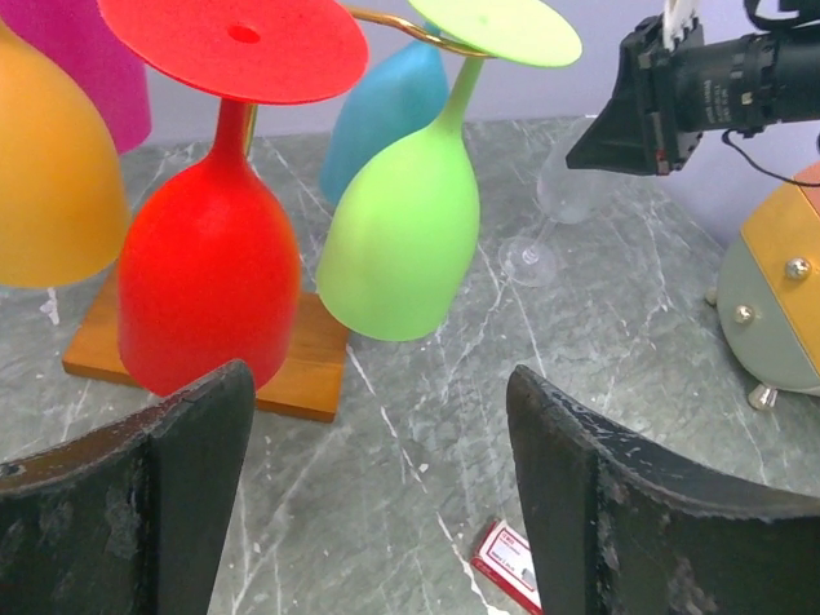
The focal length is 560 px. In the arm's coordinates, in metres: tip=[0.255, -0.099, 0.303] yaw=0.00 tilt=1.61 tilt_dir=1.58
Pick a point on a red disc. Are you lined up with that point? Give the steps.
Red disc: pixel (267, 49)
Spot straight below the gripper: below the image
Error right in the image ≈ -0.046 m
Error up in the image ≈ 0.075 m
Image right, in the arm's axes = (cos(yaw), sin(yaw)) = (cos(0.00), sin(0.00)) = (1.000, 0.000)
Image up, in the arm's axes = (-sin(yaw), cos(yaw)) = (0.000, 1.000)
Move = error right × image right + error up × image up = -0.046 × (1.000, 0.000) + 0.075 × (0.000, 1.000) = (-0.046, 0.075) m
Target = tip + move = (0.255, -0.099) + (-0.046, 0.075) = (0.209, -0.024) m
Distance to move = √((-0.046)² + 0.075²) = 0.088 m
Lined up (within 0.02 m)? 0.088 ≥ 0.02, so no
